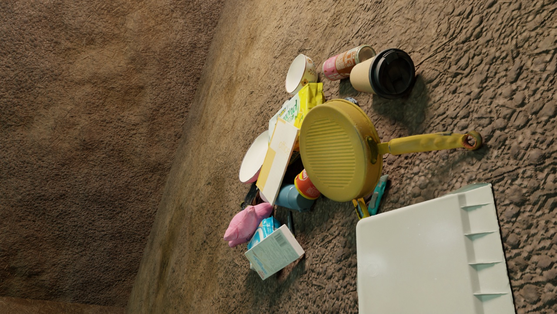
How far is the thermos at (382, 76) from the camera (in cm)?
78.2
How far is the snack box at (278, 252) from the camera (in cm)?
98.8
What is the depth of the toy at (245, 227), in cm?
113.2
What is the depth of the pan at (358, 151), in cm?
70.6
